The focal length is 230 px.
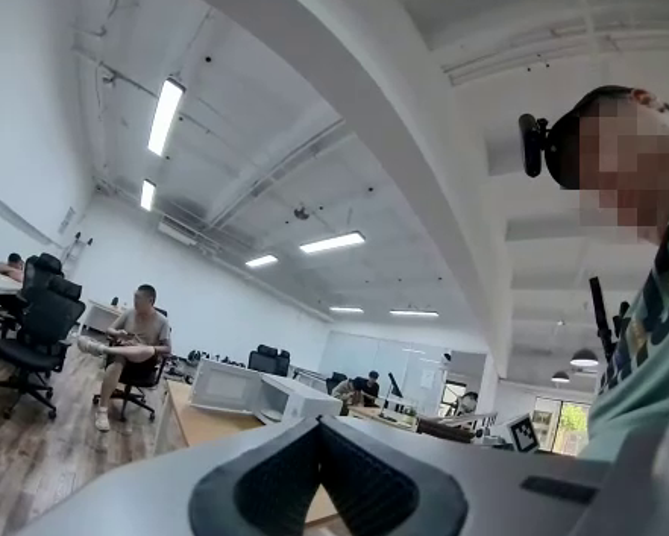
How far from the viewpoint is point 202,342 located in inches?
196.41

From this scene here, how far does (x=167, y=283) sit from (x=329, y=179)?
4449 millimetres

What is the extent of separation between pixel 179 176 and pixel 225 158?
1301mm

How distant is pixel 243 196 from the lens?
12.100 feet

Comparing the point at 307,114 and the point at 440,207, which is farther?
the point at 307,114

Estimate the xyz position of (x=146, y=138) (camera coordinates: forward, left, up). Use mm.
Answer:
(2729, 2836, 2138)

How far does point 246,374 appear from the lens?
1119 millimetres

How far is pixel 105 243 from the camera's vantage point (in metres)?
3.793

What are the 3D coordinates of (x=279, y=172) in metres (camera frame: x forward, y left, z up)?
(3.219, 0.771, 1.413)

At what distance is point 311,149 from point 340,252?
2852 mm

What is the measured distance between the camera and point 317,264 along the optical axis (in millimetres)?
6285

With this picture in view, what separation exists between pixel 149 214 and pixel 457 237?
6.280 meters

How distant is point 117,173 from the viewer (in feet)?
11.639

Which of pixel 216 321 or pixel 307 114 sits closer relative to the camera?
pixel 307 114

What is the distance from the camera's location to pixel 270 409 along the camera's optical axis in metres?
1.187

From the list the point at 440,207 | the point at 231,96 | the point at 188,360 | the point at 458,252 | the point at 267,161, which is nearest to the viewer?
the point at 440,207

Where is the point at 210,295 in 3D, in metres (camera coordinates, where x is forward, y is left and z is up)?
(5.372, 3.209, -0.648)

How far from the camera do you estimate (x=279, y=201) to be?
4.069 m

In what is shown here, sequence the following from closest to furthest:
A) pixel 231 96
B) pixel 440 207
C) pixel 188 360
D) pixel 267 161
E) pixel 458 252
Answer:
pixel 440 207 < pixel 458 252 < pixel 231 96 < pixel 267 161 < pixel 188 360

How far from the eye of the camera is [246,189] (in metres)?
3.570

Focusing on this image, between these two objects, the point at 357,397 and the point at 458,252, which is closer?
the point at 458,252

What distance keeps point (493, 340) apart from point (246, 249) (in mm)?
5719

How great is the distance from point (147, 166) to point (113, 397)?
3925mm
